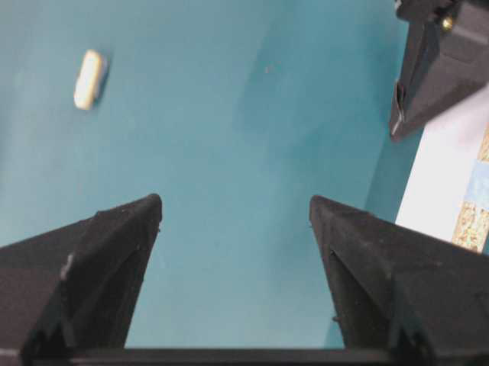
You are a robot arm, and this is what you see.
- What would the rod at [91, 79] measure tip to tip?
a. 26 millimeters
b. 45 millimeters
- a
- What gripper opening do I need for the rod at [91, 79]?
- 13 millimeters.
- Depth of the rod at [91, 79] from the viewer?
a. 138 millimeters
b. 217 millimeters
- b
